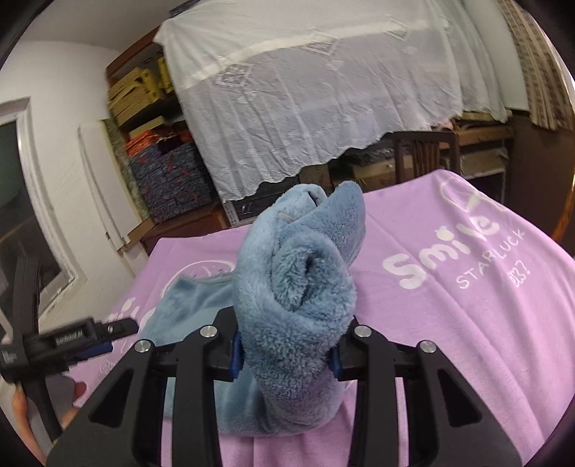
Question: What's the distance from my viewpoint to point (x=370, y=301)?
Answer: 9.6 inches

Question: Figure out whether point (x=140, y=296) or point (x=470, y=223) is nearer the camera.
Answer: point (x=470, y=223)

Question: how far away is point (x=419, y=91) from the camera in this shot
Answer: 30.5 inches

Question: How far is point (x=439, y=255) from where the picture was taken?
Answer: 10.3 inches

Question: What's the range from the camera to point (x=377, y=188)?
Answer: 42.0 inches

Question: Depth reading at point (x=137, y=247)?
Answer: 48.4 inches

